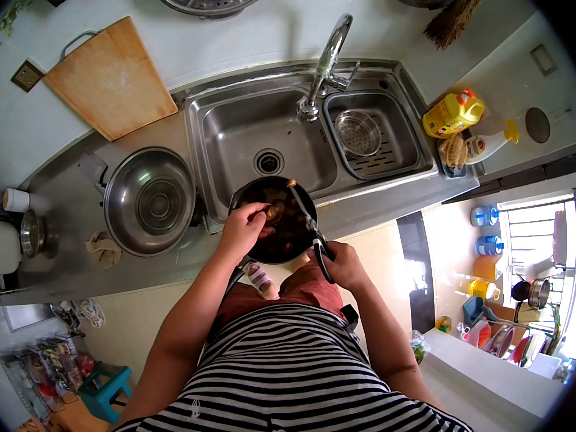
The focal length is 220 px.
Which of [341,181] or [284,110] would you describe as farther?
[284,110]

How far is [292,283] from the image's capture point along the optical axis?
0.71 metres

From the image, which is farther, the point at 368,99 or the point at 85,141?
the point at 368,99

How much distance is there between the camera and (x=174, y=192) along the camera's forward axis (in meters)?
0.53

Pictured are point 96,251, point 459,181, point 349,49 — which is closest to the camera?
point 96,251

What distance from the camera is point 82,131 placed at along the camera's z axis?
43.3 cm

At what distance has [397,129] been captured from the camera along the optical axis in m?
0.72

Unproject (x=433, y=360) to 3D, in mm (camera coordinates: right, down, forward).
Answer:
(991, 943, 991)

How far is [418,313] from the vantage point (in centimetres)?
140.0

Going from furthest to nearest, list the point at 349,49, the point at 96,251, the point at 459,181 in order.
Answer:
the point at 459,181 > the point at 349,49 > the point at 96,251

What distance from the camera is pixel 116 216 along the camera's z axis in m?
0.46

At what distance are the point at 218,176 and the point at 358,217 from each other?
0.46 meters

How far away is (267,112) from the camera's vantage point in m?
0.74

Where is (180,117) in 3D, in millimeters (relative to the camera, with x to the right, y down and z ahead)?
(-314, -296, 555)

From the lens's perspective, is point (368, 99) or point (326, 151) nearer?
point (326, 151)

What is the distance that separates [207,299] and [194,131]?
0.47 meters

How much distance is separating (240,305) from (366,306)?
0.28 metres

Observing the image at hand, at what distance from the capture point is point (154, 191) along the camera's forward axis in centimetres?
51.9

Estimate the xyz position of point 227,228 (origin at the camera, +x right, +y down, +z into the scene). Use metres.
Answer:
(-0.104, 0.022, 0.375)

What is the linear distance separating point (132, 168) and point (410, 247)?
1620 mm

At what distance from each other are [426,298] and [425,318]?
0.19 m

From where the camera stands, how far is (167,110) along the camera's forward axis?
20.69 inches

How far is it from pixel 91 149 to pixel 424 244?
194.8 cm
